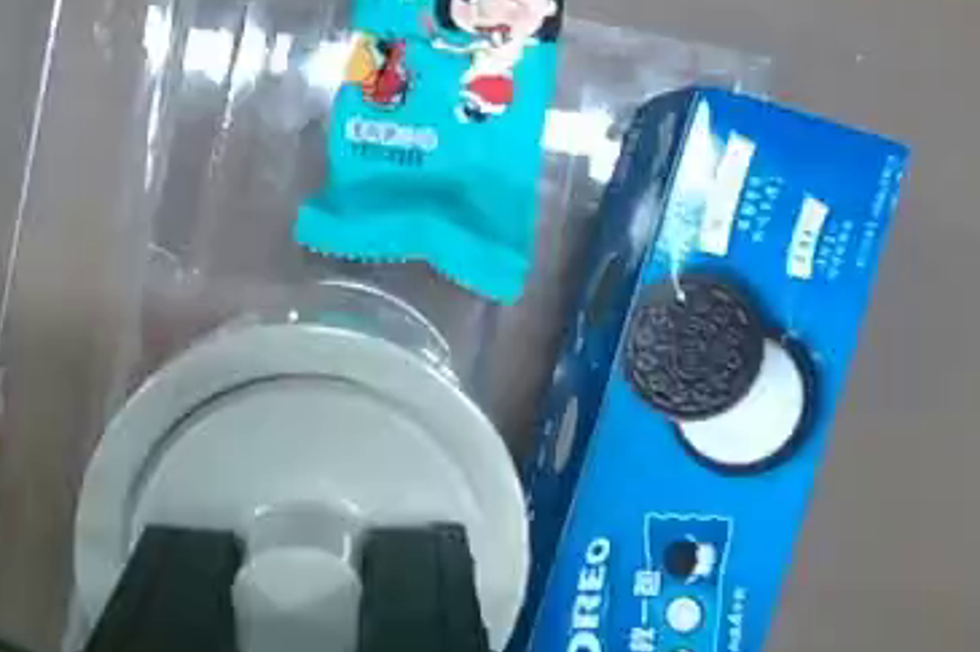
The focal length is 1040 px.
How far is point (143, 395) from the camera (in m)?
0.177
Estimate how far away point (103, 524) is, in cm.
17.9
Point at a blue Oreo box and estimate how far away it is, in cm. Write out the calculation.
Position in the image: (747, 207)
Edges: (554, 376), (820, 453)
Size in pixels = sqrt((820 - 554)^2 + (453 - 376)^2) = 277 px
Physical size ≈ 7.7 cm
Distance = focal length * physical size / size in pixels = 1040 * 7.7 / 277 = 28.9 cm
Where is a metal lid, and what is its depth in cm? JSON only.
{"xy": [294, 436], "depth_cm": 16.0}
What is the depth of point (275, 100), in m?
0.347
